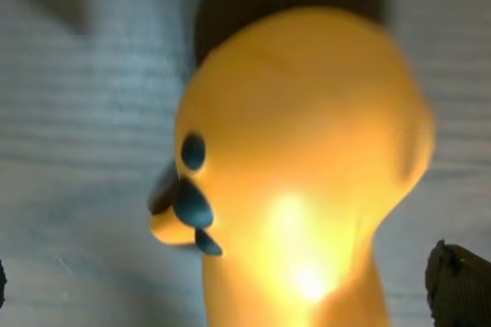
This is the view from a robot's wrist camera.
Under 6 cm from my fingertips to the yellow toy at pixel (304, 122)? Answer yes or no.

yes

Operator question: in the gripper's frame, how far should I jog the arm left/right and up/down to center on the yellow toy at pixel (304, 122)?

right: 2.1 cm, up: 2.7 cm

